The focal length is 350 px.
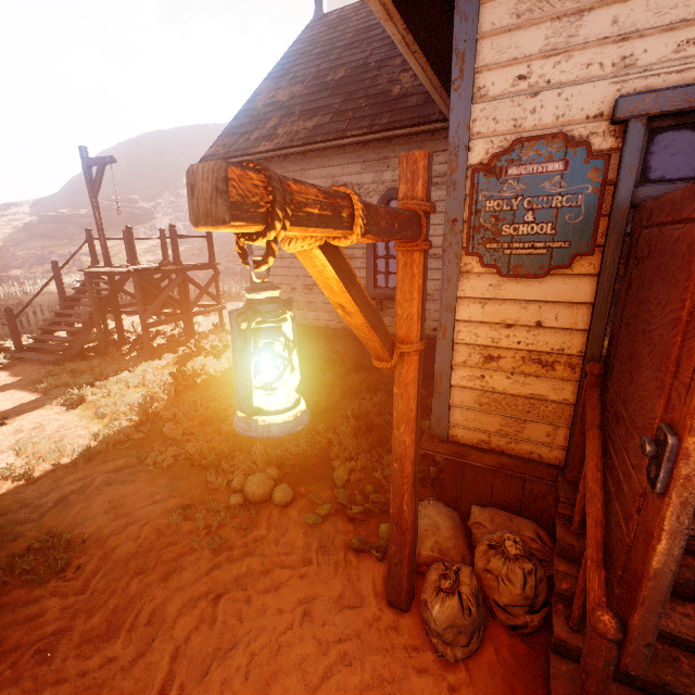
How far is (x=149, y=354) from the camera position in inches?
370

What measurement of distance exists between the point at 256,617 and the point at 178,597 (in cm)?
74

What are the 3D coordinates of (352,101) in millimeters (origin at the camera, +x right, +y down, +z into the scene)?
(104, -5220, 7375)

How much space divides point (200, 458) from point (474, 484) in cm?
367

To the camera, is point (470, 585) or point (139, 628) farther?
point (139, 628)

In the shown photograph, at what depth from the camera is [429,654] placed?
8.31 ft

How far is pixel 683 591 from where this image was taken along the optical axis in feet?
7.45

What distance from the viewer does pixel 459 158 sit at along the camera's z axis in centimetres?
283

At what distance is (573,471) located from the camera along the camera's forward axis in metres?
2.86

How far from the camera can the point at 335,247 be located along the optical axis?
1451 mm

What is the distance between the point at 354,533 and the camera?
364 cm

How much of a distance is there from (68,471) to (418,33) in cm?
676

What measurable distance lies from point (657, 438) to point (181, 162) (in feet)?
255

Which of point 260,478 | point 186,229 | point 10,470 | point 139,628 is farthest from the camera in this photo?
point 186,229

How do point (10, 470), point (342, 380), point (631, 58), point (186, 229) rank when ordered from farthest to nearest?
point (186, 229), point (342, 380), point (10, 470), point (631, 58)

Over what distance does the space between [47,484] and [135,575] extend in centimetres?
231

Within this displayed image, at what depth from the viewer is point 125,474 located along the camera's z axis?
15.3 ft

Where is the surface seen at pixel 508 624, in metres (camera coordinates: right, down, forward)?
(1.23, 2.11, 2.65)

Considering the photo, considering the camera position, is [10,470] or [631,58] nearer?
[631,58]

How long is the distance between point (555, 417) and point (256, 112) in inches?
386

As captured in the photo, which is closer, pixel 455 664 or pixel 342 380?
pixel 455 664

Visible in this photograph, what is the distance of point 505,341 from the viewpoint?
10.00 feet

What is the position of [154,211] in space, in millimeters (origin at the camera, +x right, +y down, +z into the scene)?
(-27752, -19622, 50031)
